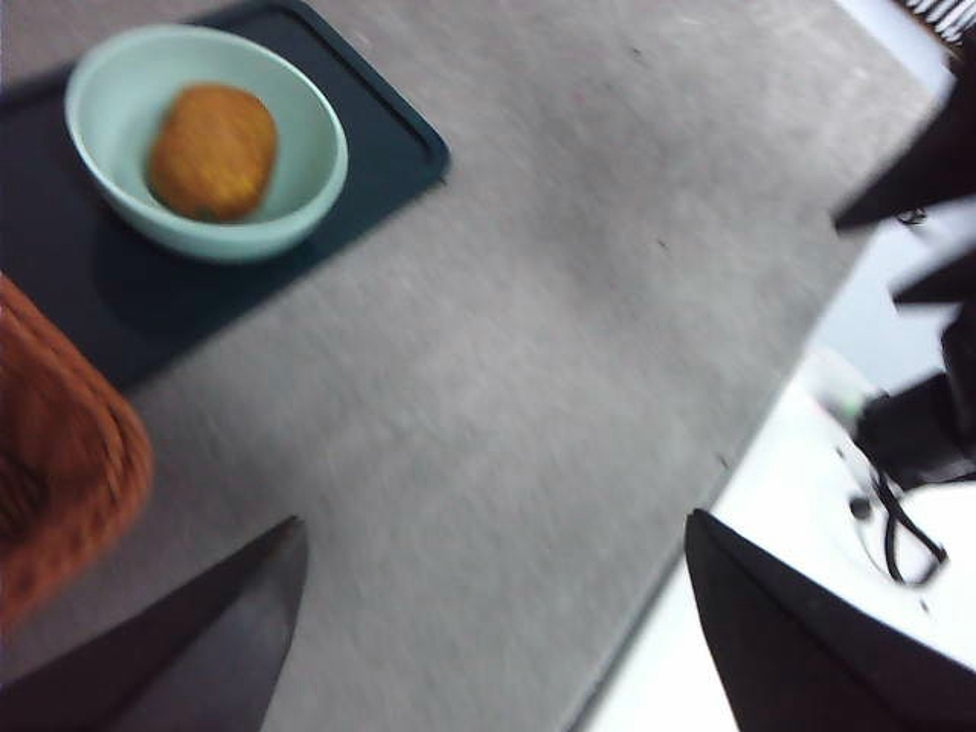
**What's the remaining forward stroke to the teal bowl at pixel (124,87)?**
approx. 0.260 meters

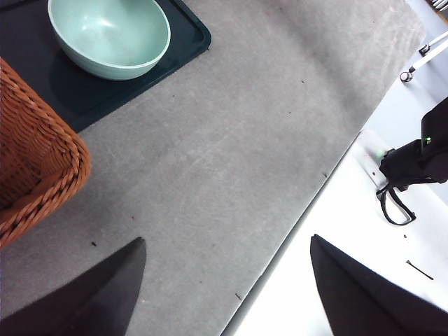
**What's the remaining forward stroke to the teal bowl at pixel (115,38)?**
approx. 0.313 meters

